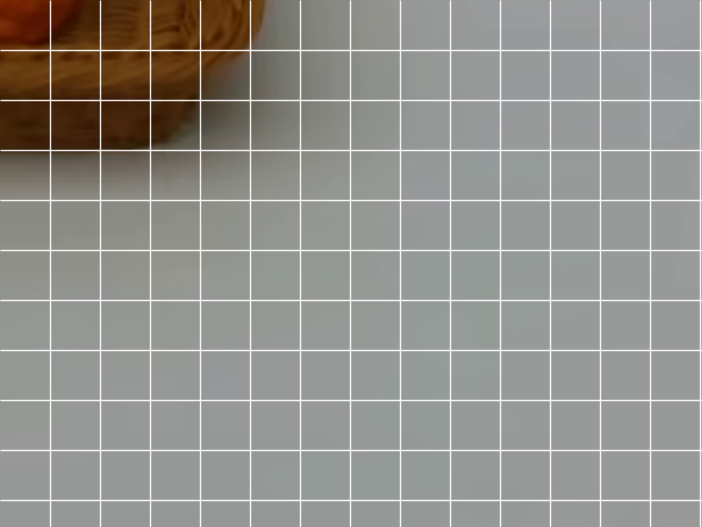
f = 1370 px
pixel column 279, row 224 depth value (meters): 0.526
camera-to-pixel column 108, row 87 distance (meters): 0.489
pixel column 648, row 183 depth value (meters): 0.551
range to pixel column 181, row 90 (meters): 0.514
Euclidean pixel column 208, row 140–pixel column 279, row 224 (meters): 0.057
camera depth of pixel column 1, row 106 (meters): 0.508
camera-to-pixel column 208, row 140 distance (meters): 0.557
